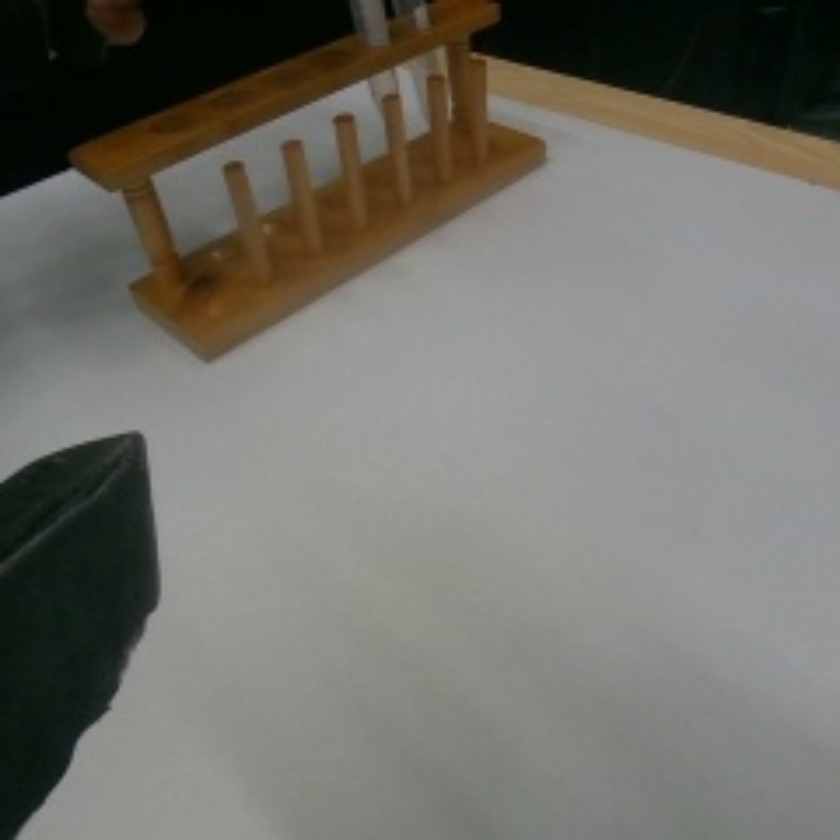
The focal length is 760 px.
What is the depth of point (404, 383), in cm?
32.7
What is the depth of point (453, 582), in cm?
25.3
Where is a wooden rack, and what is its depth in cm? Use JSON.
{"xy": [218, 292], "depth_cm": 36.2}
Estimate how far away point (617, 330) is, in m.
0.340
